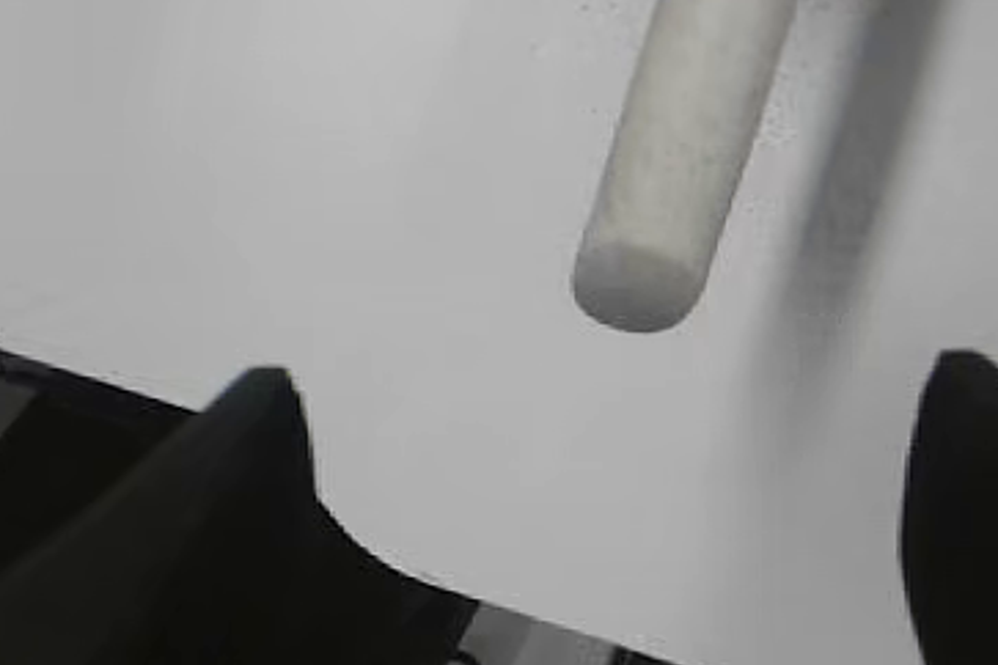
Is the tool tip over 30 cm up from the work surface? Nope
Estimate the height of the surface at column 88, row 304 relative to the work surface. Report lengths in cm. 0.0 cm
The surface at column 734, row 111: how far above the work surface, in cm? 14.8 cm
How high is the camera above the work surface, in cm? 33.1 cm
